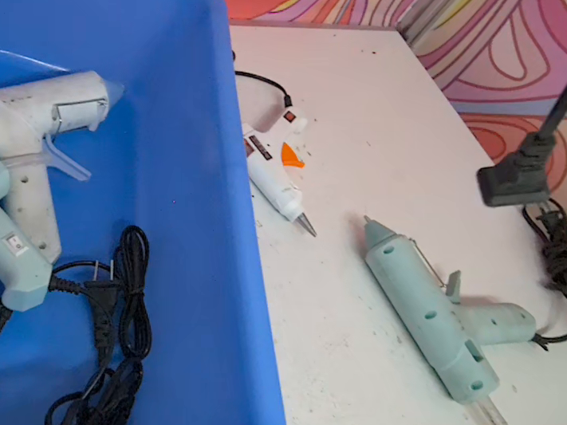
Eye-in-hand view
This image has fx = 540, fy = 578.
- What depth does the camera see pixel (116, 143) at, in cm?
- It's about 45.6 cm away.
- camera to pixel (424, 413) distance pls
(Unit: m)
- 0.499 m.
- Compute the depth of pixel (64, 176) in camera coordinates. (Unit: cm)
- Approximately 41.1 cm.
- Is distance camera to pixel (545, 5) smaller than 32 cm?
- No
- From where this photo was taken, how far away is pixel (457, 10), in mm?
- Close to 873 mm.
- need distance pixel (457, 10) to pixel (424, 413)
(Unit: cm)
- Approximately 59.5 cm.
